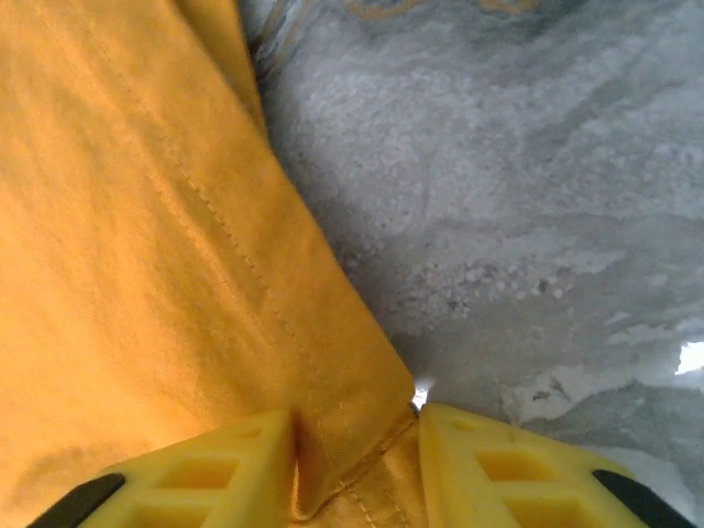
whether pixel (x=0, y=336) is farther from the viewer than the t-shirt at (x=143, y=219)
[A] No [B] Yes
B
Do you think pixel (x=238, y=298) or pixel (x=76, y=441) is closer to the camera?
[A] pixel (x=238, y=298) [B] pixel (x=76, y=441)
A
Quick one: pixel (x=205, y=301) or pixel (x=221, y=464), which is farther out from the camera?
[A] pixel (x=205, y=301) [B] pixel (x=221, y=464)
A
